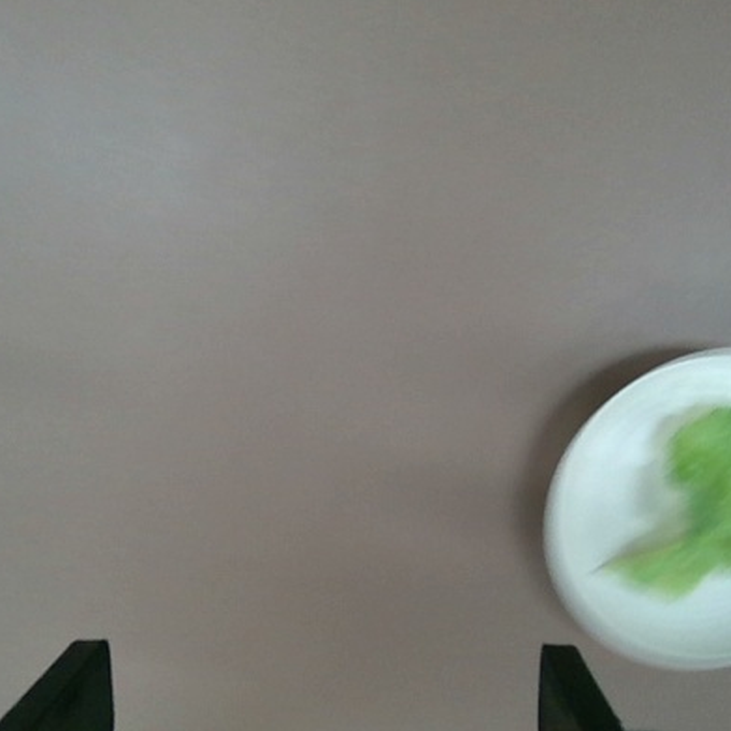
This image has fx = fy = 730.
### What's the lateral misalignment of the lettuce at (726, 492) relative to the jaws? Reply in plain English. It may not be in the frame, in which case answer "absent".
For the lettuce at (726, 492): 10.2 inches right.

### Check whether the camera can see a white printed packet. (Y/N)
N

